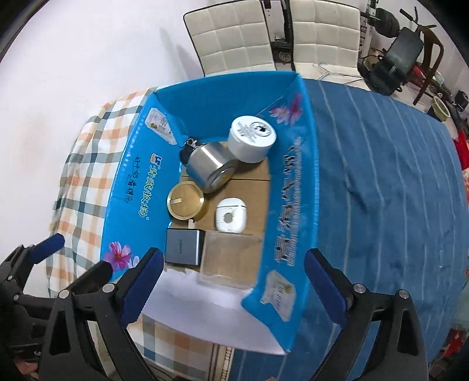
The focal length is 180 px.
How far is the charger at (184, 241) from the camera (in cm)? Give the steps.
Actual size ≈ 5.6 cm
Edges: (182, 266), (186, 228)
Apparent size = √((186 − 182)² + (266 − 228)²) = 38 px
Distance from the camera = focal length × actual size ÷ apparent size = 180 × 5.6 ÷ 38 = 26.5 cm
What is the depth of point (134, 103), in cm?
41.7
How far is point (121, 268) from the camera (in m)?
0.22
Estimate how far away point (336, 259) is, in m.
0.23
